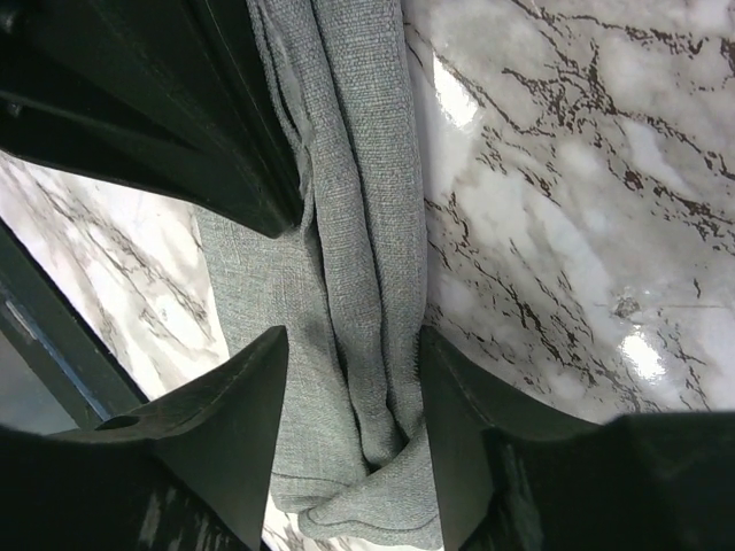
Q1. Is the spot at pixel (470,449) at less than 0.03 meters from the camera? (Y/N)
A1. N.

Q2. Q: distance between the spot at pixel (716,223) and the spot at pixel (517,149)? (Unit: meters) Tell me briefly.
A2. ~0.046 meters

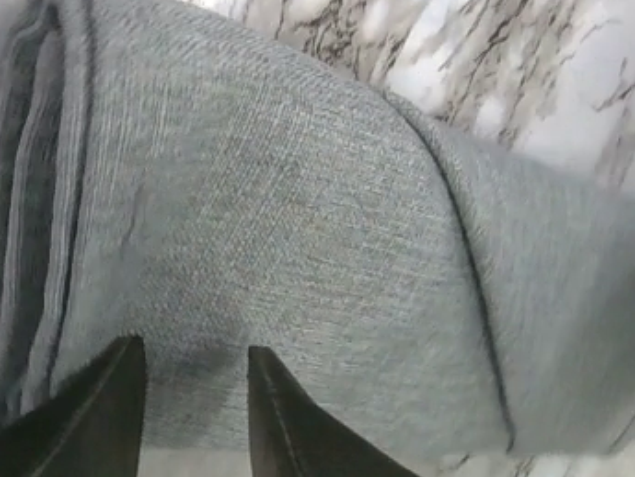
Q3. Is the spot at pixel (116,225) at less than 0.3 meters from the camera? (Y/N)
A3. Y.

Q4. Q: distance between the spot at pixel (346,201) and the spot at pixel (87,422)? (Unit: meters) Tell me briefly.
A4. ~0.081 meters

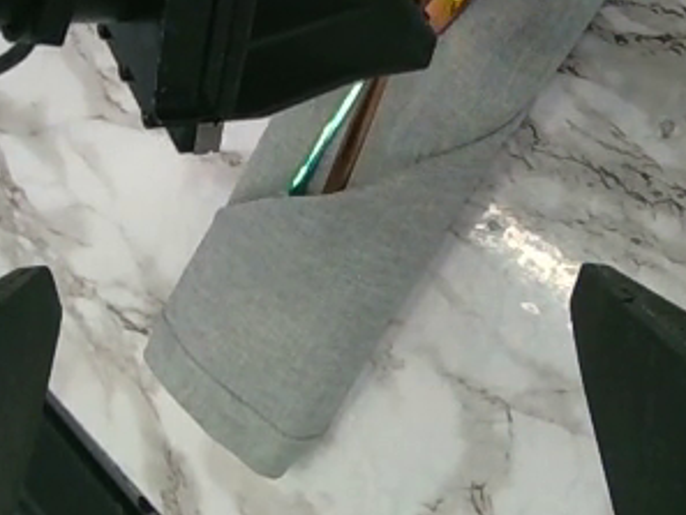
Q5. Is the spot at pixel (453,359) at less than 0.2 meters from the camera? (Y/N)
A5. N.

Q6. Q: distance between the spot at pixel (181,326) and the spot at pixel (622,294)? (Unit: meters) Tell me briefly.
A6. ~0.279 meters

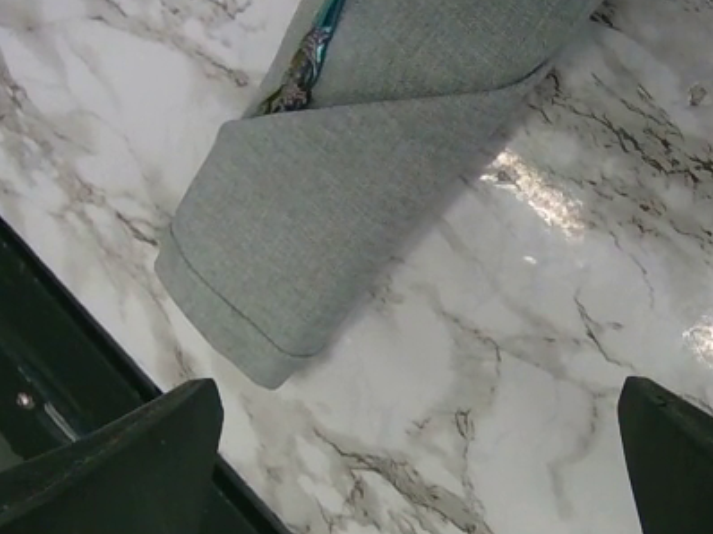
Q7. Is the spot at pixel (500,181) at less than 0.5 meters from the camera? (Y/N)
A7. Y.

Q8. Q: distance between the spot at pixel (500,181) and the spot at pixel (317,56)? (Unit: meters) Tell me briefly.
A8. ~0.078 meters

